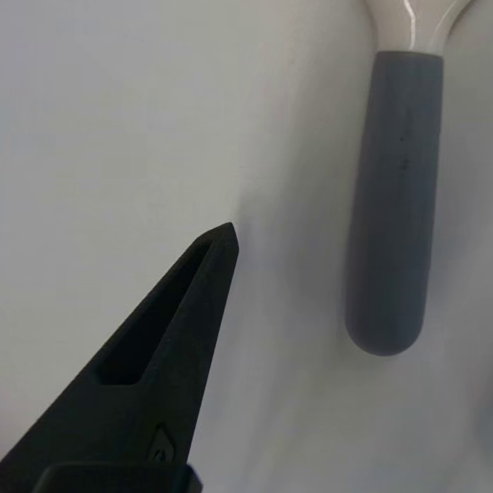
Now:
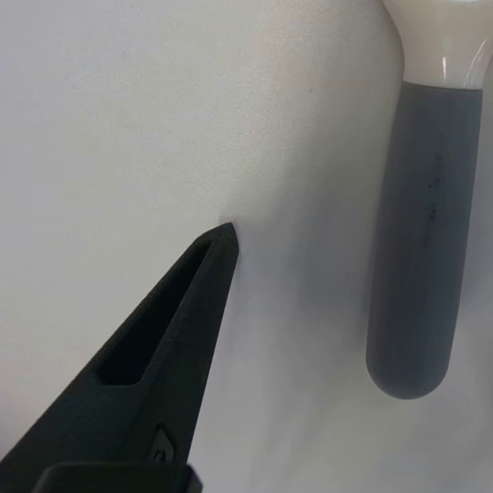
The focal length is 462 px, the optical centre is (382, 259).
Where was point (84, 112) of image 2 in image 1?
[88, 85]
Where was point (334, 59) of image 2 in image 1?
[316, 39]
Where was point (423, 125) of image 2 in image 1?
[394, 87]
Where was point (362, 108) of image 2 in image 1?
[341, 82]
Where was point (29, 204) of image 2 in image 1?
[26, 175]
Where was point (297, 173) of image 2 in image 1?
[282, 143]
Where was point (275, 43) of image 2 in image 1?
[265, 25]
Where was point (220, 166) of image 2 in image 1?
[211, 136]
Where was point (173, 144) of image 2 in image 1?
[170, 116]
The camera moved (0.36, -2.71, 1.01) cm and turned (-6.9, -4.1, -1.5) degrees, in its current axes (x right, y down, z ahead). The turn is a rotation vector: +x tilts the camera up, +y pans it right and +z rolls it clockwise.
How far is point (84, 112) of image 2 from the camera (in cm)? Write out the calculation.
Match in image 1: (88, 85)
Lens distortion: small
Corrected for the turn = (88, 85) rotated by (6.9, 4.1, 1.5) degrees = (123, 20)
Parallax in y = 20 - 112 = -92 px
Pixels from centre = 20 - 259 = -239 px
Depth = (focal length · move down - pixels from centre · move ahead) / parallax = (462 · (-2.71) - (-239) · 1.01) / (-92) = (-1252.02 - (-241.39)) / (-92) = -1010.63 / (-92) = 11.0 cm
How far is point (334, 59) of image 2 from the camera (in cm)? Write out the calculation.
Match in image 1: (316, 39)
Lens distortion: small
Corrected for the turn = (316, 39) rotated by (6.9, 4.1, 1.5) degrees = (353, -33)
Parallax in y = -33 - 59 = -92 px
Pixels from centre = -33 - 259 = -292 px
Depth = (focal length · move down - pixels from centre · move ahead) / parallax = (462 · (-2.71) - (-292) · 1.01) / (-92) = (-1252.02 - (-294.92)) / (-92) = -957.1 / (-92) = 10.4 cm
